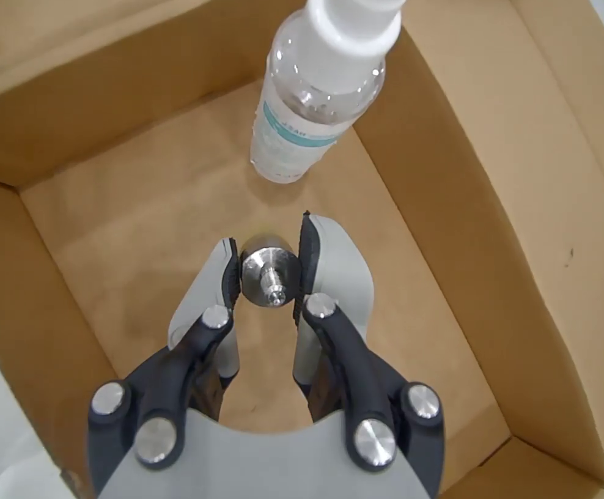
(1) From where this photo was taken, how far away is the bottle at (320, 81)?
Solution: 8.5 centimeters
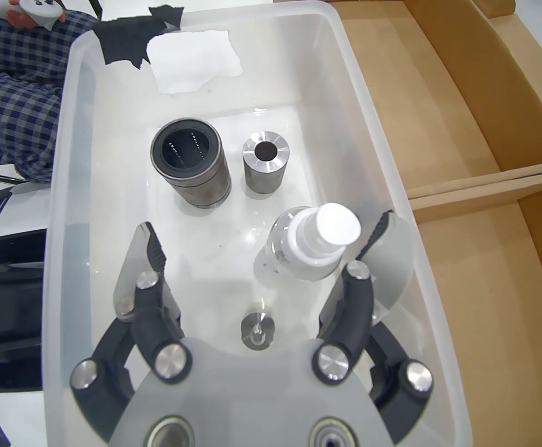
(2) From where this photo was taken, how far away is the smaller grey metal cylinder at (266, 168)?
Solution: 16.8 centimeters
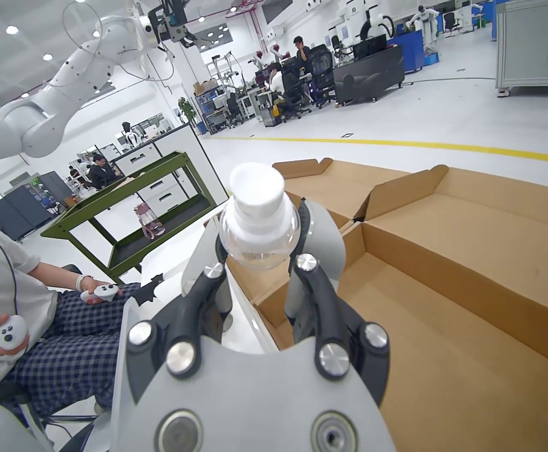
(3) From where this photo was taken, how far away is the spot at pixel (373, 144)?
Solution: 200.6 centimeters
